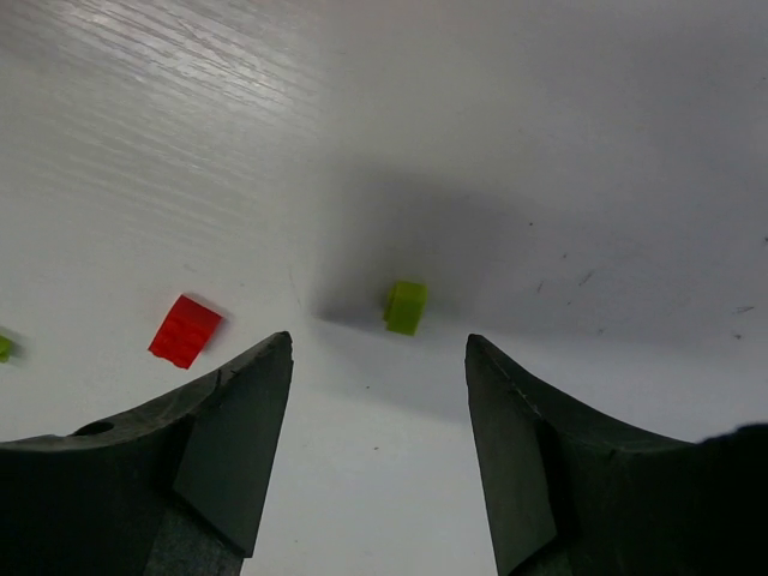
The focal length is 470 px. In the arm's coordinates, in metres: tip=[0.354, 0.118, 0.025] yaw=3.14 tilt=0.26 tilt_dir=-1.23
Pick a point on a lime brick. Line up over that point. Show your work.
Lime brick: at (406, 306)
Where the gripper would land: (381, 317)
Gap right in the image ≈ 0.009 m
Gap up in the image ≈ 0.010 m
Image right, in the arm's axes = (cos(yaw), sin(yaw)) = (cos(3.14), sin(3.14)) = (-1.000, 0.002)
Image up, in the arm's axes = (-sin(yaw), cos(yaw)) = (-0.002, -1.000)
Move = gap right × image right + gap up × image up = 0.009 × (-1.000, 0.002) + 0.010 × (-0.002, -1.000) = (-0.009, -0.010) m
New position = tip + move = (0.354, 0.118) + (-0.009, -0.010) = (0.345, 0.108) m
Distance to move = √((-0.009)² + (-0.010)²) = 0.013 m
Lined up to begin with (within 0.02 m)? 0.013 < 0.02, so yes
